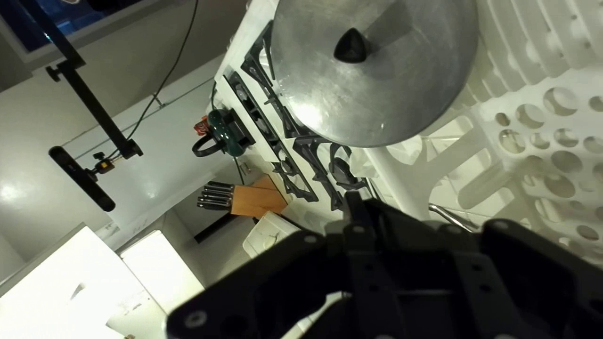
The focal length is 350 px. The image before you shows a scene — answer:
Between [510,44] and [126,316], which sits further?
[126,316]

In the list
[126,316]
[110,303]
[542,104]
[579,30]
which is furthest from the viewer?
[126,316]

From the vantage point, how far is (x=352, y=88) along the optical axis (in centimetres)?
26.6

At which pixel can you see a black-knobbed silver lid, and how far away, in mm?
[381,80], 255 mm

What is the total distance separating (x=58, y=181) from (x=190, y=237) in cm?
112.5

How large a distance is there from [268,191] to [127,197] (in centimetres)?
82.6

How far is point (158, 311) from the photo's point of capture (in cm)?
116.9

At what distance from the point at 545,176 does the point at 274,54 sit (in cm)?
25.1

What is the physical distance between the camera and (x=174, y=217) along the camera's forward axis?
164.6cm

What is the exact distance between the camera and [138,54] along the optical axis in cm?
262.3

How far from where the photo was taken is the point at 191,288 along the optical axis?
1204 millimetres

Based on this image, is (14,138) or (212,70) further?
(14,138)

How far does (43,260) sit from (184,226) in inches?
43.14

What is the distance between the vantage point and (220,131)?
4.207 feet

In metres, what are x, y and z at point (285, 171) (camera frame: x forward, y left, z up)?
(1.109, 0.058, 0.002)

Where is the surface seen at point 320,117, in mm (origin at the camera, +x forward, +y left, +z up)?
(286, -14, 44)

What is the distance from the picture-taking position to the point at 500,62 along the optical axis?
0.242 meters

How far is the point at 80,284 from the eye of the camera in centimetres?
91.0
